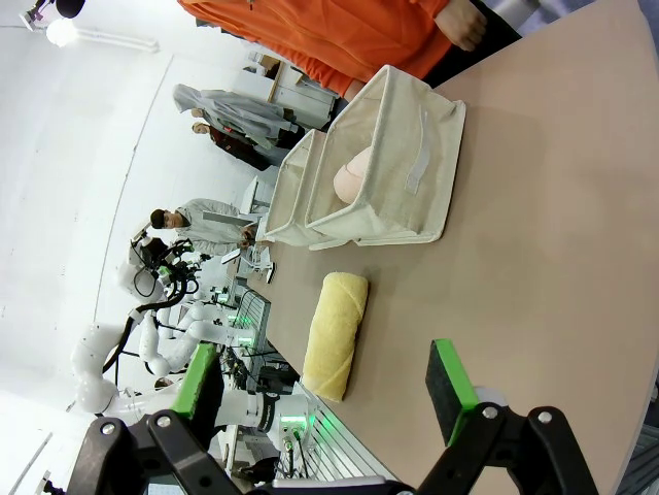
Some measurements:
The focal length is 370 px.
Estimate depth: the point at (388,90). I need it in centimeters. about 45.1cm
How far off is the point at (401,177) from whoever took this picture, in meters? about 0.461m
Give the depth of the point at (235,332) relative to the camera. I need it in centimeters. about 223.1cm
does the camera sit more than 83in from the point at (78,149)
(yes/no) yes
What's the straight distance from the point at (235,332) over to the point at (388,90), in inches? about 79.6in
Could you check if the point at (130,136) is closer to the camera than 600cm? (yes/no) yes
